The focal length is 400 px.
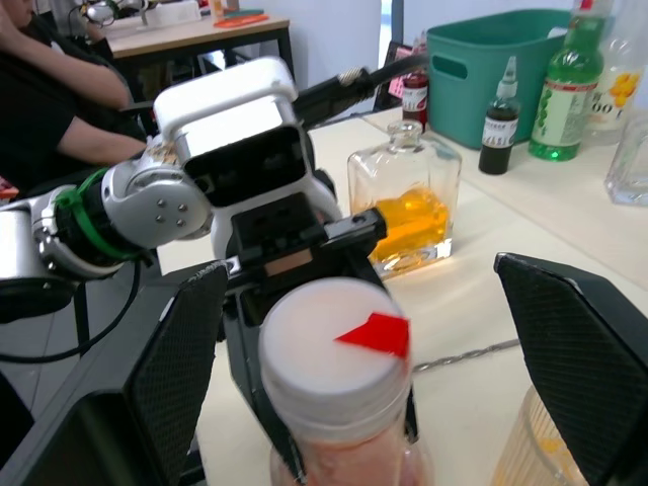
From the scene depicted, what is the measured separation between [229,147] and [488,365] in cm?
26.9

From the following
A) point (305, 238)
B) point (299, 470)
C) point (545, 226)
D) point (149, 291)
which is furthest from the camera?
point (545, 226)

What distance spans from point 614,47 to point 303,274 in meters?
0.542

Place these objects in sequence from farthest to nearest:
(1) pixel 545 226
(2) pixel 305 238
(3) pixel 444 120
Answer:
(3) pixel 444 120 > (1) pixel 545 226 > (2) pixel 305 238

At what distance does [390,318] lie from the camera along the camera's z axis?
3.69 inches

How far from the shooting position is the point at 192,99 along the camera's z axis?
0.418 feet

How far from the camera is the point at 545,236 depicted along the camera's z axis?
0.422 meters

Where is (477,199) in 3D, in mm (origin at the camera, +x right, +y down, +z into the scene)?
(187, -50, 488)

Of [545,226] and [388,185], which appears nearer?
[388,185]

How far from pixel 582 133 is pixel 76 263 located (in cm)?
59.8

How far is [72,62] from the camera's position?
0.930m

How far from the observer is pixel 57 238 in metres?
0.241

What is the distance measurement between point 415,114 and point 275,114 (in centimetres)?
54.4

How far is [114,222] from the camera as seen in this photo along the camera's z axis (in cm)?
23.4

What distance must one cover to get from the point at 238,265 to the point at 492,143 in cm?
44.7

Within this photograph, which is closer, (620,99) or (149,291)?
(149,291)

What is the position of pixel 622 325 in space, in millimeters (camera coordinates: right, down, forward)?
(48, 14, 64)

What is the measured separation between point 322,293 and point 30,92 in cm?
104.8

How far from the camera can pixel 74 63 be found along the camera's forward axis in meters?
0.932

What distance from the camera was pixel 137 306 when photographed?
71 millimetres

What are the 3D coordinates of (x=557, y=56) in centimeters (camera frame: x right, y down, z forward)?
(28.3, -22.5, 48.0)

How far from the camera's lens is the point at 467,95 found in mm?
524

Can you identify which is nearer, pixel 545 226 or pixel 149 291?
pixel 149 291
